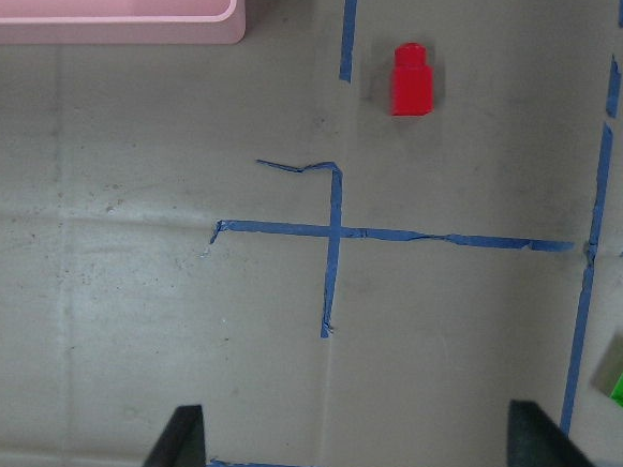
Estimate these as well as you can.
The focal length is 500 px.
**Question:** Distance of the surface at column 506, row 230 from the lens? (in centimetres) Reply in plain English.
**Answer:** From the lens, the surface at column 506, row 230 is about 45.6 cm away.

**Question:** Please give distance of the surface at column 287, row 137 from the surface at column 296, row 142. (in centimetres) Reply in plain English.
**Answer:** The surface at column 296, row 142 lies at a distance from the surface at column 287, row 137 of about 0.9 cm.

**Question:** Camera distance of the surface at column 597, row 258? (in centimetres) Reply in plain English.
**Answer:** In camera coordinates, the surface at column 597, row 258 has a depth of 45.8 cm.

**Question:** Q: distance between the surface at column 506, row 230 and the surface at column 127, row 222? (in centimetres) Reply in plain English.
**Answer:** The direct distance between the surface at column 506, row 230 and the surface at column 127, row 222 works out to 34.9 cm.

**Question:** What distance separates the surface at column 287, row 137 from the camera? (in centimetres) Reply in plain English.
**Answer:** Measured from the camera, the surface at column 287, row 137 is 44.8 cm away.

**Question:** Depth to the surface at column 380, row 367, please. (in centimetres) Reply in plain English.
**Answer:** Relative to the camera, the surface at column 380, row 367 sits at a depth of 47.6 cm.

